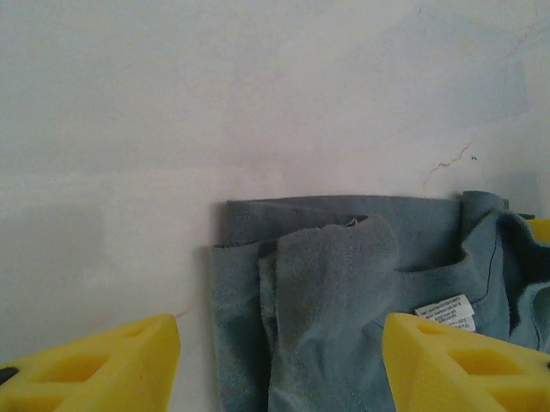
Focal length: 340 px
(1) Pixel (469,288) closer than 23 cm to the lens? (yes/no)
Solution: Yes
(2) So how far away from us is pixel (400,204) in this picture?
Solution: 0.193 m
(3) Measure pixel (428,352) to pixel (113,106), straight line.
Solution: 0.119 m
